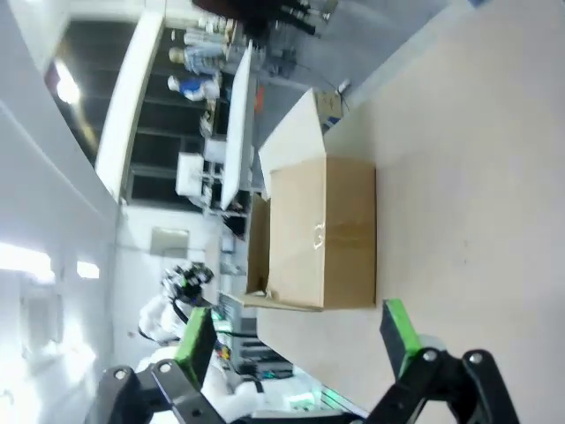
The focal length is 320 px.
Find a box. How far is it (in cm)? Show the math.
Position in the image: (319, 214)
Edges: (307, 309), (319, 126)
Size in the image = sqrt((319 - 307)**2 + (309 - 126)**2) = 183 px
Physical size ~ 30.4 cm
Depth = focal length * physical size / size in the image = 320 * 30.4 / 183 = 53.2 cm
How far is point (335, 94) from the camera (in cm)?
245.4
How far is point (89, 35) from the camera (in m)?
4.628
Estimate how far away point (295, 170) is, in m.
0.553
